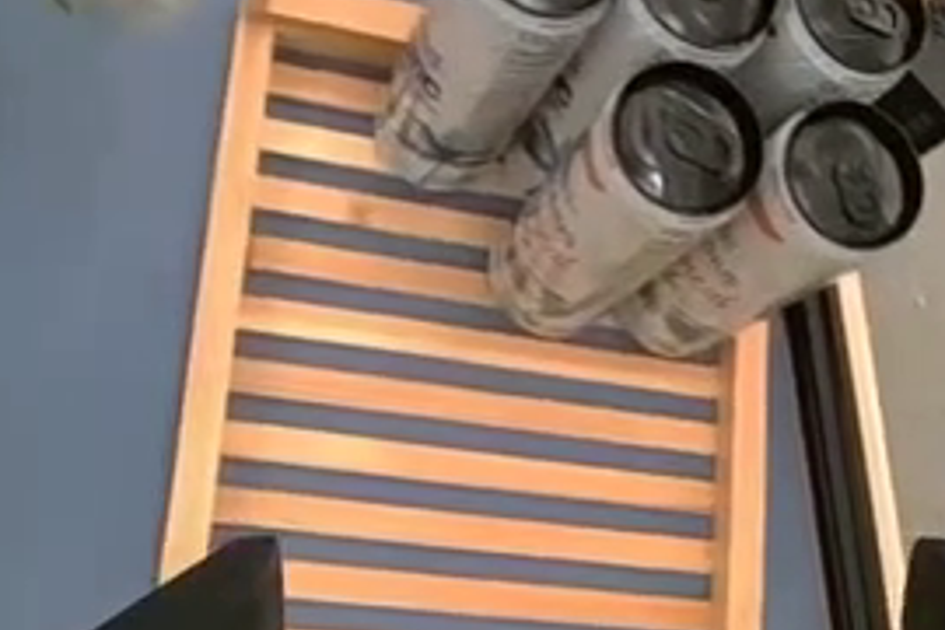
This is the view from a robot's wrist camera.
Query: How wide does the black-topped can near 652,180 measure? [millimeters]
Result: 50 mm
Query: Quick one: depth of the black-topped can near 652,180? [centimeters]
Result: 36.6 cm
